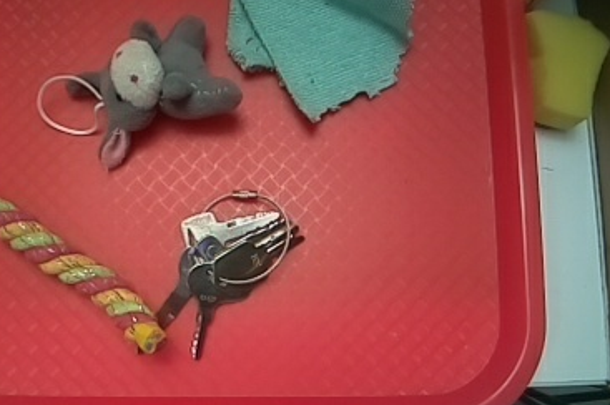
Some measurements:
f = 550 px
Input: If I stand where the camera is, which way do I move my hand to go from the yellow sponge @ (565, 67) to the gray animal @ (160, 73), right or left?
Output: Left.
Input: Which way should the yellow sponge @ (565, 67) be pushed to move it toward the middle of the photo, left or right?
Output: Left.
